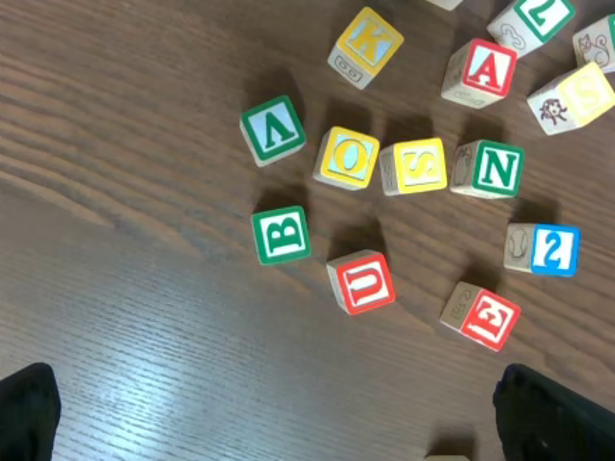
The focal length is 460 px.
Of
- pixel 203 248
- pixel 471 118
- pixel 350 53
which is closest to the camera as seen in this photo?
pixel 350 53

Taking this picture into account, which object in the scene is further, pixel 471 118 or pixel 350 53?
pixel 471 118

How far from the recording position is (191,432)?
0.947 feet

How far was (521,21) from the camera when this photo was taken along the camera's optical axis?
0.922ft

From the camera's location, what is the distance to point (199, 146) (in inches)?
11.19

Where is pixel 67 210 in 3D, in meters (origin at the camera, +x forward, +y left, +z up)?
(0.273, 0.150, 0.012)

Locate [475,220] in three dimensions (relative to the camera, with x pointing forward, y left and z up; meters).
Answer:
(0.312, -0.111, 0.006)

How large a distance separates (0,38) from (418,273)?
11.93 inches

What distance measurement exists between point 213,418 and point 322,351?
0.083 metres

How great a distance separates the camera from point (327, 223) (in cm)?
29.7

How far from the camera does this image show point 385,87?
30.0cm

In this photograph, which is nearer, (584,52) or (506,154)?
(506,154)

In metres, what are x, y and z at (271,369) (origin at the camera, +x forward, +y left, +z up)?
(0.295, 0.024, -0.090)

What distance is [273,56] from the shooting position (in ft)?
0.949

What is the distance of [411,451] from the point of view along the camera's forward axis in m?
0.310

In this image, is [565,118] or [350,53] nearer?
[350,53]

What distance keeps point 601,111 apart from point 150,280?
297mm

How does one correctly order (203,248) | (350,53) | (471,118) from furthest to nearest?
1. (471,118)
2. (203,248)
3. (350,53)

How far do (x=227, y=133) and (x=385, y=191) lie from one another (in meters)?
0.108

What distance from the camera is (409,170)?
0.273m

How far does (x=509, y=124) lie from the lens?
0.313 m

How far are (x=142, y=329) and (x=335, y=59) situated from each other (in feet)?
0.682

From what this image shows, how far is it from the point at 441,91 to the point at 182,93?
0.168m
